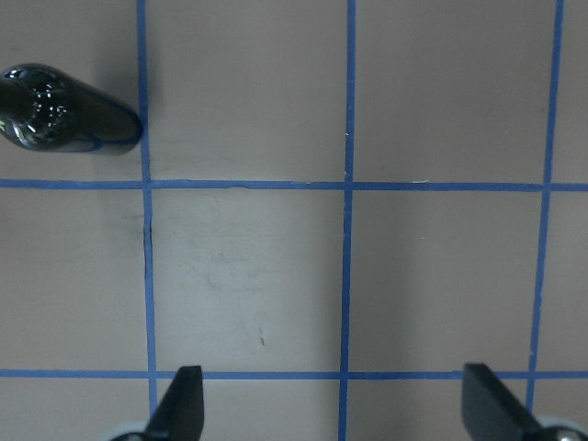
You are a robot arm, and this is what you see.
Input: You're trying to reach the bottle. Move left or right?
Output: Left for the bottle.
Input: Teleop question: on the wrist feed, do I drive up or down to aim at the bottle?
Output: Shift up, then it points at the bottle.
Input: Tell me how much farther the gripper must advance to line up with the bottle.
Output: 18.9 cm forward.
